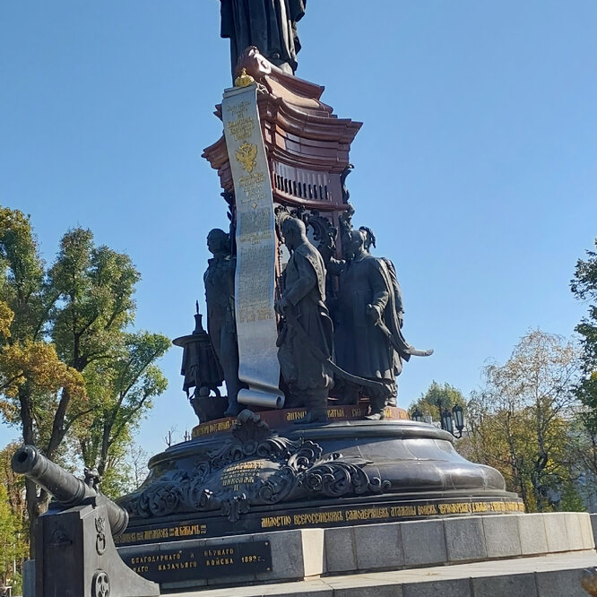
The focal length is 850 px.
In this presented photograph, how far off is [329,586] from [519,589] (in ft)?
5.63

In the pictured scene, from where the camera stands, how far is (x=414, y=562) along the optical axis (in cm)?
1036

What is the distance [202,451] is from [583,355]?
75.4 feet

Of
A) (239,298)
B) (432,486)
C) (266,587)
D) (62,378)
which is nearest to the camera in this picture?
(266,587)

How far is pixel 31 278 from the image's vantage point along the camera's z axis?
3441 cm

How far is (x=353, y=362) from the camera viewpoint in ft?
45.4

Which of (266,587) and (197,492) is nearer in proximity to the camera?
(266,587)

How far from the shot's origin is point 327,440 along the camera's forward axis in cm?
1228

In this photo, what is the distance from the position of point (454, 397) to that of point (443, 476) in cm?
5974

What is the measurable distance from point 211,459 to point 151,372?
27470 mm

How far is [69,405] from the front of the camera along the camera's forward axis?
3511 cm

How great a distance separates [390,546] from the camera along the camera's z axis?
1040 cm

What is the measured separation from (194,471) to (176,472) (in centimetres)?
36

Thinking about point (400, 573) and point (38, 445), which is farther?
point (38, 445)

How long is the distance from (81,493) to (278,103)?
29.5ft

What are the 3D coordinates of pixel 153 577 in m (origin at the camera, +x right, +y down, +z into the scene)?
(-1.75, 3.36, 10.38)

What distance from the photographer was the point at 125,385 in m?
38.2

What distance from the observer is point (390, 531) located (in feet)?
34.4

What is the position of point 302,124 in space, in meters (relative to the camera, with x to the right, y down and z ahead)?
(0.07, -3.24, 15.67)

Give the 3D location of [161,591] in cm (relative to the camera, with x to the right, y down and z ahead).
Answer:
(-163, 348, 1028)

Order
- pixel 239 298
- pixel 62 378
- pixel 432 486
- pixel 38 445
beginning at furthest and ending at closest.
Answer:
pixel 38 445 > pixel 62 378 > pixel 239 298 > pixel 432 486

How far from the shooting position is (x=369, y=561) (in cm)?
1038

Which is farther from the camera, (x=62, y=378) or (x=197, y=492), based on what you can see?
(x=62, y=378)
